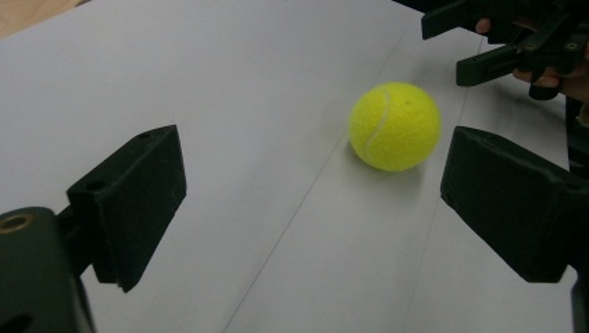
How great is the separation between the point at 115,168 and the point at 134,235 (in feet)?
0.05

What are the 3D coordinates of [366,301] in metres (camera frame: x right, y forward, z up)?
(0.044, 0.185, -0.083)

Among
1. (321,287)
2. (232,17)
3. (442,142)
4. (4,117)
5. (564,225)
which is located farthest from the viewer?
(232,17)

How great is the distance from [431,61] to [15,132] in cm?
39.9

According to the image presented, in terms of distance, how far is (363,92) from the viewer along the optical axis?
0.30 meters

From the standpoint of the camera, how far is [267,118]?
0.26 m

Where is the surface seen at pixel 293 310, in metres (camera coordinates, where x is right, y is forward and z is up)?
(0.000, 0.176, -0.084)

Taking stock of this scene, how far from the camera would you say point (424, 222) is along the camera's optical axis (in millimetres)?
225

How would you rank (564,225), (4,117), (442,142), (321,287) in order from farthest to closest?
(442,142) → (4,117) → (321,287) → (564,225)

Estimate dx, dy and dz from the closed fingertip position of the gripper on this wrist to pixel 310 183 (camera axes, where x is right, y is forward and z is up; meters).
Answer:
(0.007, 0.120, -0.018)

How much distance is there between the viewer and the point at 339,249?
202 mm

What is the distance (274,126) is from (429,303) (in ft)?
0.56

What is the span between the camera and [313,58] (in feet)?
1.04

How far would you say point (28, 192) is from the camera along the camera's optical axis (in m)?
0.19

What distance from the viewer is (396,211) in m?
0.23

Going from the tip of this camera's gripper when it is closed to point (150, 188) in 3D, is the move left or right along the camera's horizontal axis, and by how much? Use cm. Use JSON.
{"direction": "left", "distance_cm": 4.2}

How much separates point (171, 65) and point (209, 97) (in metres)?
0.05

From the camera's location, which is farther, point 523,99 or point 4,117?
point 523,99

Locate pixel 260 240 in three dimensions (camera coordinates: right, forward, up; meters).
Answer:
(-0.022, 0.196, -0.048)

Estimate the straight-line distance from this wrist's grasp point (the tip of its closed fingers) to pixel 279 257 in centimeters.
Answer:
10.7

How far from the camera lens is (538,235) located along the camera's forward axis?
6.6cm

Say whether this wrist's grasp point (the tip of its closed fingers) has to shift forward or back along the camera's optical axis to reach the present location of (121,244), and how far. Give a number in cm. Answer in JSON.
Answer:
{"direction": "back", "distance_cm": 4.0}

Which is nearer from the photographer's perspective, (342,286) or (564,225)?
(564,225)

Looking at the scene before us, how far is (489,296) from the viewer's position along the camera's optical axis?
0.655 ft

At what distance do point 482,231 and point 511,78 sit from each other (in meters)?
0.38

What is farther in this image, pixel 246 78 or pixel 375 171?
pixel 246 78

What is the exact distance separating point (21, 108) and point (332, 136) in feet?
0.79
